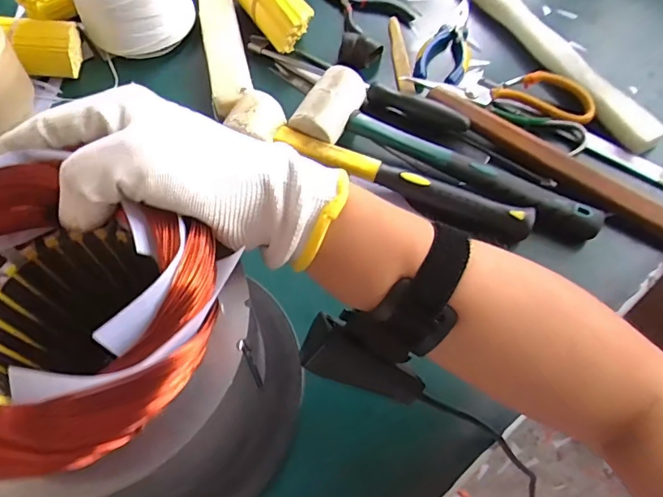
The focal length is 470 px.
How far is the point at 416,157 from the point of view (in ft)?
1.46

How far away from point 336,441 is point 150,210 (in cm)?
22.7

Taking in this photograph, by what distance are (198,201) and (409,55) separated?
0.41 metres

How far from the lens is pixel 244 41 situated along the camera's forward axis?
1.719 ft

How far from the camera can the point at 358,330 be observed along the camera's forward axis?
255 mm

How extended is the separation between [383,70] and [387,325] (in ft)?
1.20

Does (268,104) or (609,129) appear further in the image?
(609,129)

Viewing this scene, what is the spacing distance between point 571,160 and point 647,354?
0.25 m

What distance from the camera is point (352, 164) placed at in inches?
16.41

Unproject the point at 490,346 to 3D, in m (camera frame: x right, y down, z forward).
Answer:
(0.078, 0.048, 0.232)

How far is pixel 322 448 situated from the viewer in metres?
0.34

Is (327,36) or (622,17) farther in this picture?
(622,17)

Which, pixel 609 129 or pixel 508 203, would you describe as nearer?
pixel 508 203

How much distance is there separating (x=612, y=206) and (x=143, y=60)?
0.51m

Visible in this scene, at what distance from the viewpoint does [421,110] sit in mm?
453

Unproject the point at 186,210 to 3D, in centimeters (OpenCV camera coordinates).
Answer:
(-6.1, -1.6, 19.8)

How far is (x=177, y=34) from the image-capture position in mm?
530

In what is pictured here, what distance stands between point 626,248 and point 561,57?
0.22m

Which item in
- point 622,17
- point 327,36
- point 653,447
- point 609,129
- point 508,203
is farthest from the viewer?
point 622,17

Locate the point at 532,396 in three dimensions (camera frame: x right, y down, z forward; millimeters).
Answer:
(103, 76, 242)

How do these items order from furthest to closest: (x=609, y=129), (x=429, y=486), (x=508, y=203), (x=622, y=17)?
(x=622, y=17) → (x=609, y=129) → (x=508, y=203) → (x=429, y=486)

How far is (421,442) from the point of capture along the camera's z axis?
33.7 cm

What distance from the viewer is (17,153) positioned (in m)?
0.22
